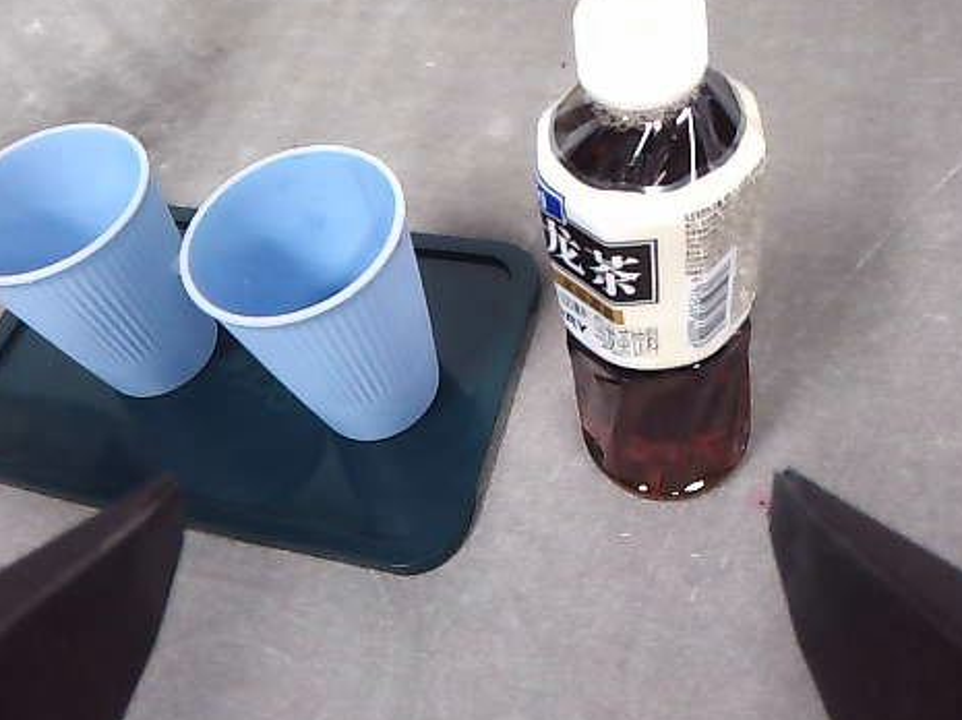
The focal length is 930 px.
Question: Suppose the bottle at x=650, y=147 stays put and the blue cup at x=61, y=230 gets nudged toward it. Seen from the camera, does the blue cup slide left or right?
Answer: Right

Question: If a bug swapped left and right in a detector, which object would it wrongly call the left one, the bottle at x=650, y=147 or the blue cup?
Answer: The bottle

